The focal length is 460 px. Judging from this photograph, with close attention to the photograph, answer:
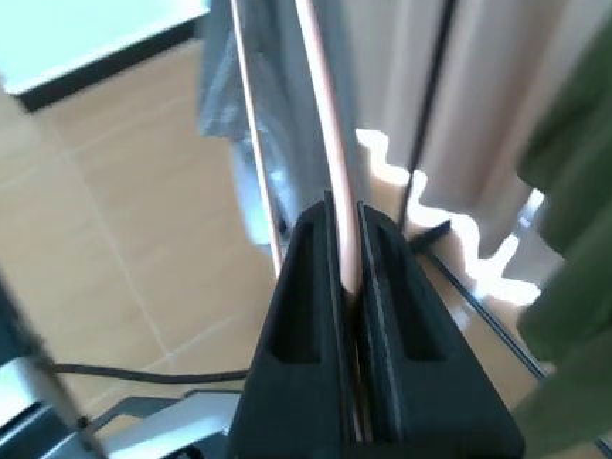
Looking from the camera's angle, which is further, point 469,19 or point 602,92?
point 469,19

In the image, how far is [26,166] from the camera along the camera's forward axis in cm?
146.9

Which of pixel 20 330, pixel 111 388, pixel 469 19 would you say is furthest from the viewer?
pixel 111 388

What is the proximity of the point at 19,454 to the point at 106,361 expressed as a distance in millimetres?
783

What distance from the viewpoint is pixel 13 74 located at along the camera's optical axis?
1.53 m

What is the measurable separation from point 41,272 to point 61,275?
0.212 feet

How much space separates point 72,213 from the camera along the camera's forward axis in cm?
135.6

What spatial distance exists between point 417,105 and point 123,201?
88.1 centimetres

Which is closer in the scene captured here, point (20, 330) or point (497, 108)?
point (20, 330)

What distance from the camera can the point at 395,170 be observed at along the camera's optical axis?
124.9 centimetres

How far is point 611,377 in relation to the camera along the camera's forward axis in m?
0.38

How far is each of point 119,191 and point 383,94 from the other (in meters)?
0.82

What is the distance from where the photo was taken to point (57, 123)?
1.55 meters

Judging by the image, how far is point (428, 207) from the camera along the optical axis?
1.21 meters

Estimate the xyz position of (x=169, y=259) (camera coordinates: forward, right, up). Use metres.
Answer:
(1.236, -0.372, -0.083)

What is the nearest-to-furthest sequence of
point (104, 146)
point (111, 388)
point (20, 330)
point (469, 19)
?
point (20, 330), point (469, 19), point (111, 388), point (104, 146)

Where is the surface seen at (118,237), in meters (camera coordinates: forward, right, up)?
(1.293, -0.534, -0.023)

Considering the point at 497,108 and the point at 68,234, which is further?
the point at 68,234

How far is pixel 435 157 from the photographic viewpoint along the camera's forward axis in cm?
110.6

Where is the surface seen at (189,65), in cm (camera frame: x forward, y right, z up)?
(164.3, -42.0, 58.7)

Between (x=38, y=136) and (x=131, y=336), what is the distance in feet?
2.77

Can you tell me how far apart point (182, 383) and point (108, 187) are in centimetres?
66.8

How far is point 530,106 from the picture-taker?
78.4cm
